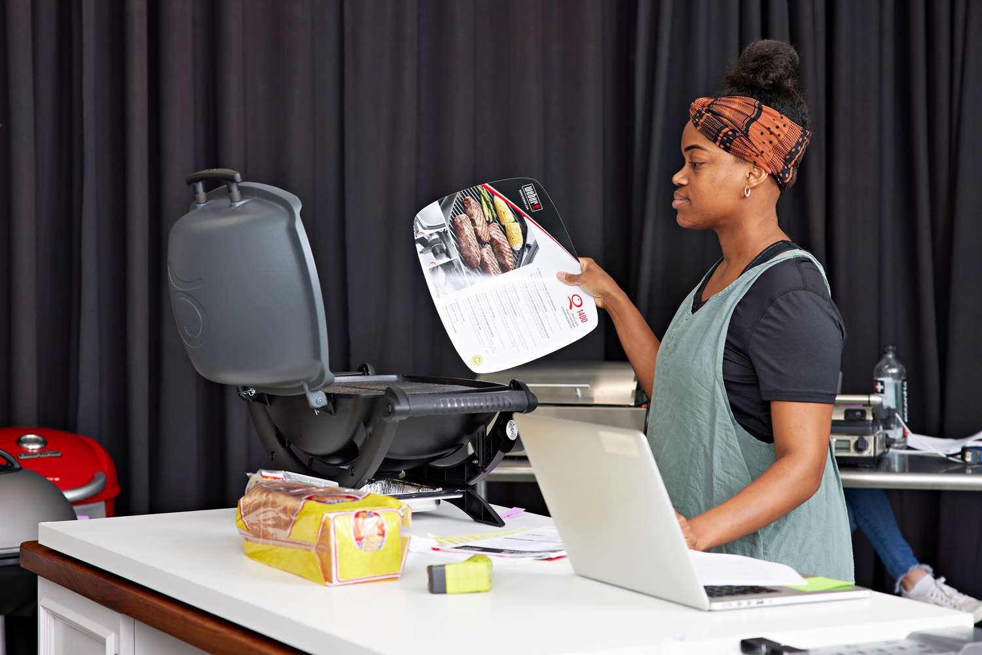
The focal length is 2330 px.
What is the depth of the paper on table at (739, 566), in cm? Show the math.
Edge pixels: (694, 568), (805, 579)
Actual size ≈ 15.2 cm
Apparent size = √((805 - 694)² + (579 - 568)²) = 112 px
Depth = focal length × actual size / apparent size = 2330 × 15.2 / 112 = 316.2 cm
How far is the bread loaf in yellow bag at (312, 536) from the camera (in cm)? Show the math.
Edge pixels: (235, 515), (408, 550)
Actual size ≈ 24.4 cm
Apparent size = √((408 - 235)² + (550 - 515)²) = 177 px
Depth = focal length × actual size / apparent size = 2330 × 24.4 / 177 = 321.2 cm
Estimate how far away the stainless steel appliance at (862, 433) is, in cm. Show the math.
Edge pixels: (859, 394), (859, 464)
Actual size ≈ 14.9 cm
Apparent size = 464 - 394 = 70 px
Depth = focal length × actual size / apparent size = 2330 × 14.9 / 70 = 496.0 cm
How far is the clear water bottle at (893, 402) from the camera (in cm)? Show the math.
Edge pixels: (889, 345), (892, 447)
Actual size ≈ 25.9 cm
Apparent size = √((892 - 889)² + (447 - 345)²) = 102 px
Depth = focal length × actual size / apparent size = 2330 × 25.9 / 102 = 591.6 cm
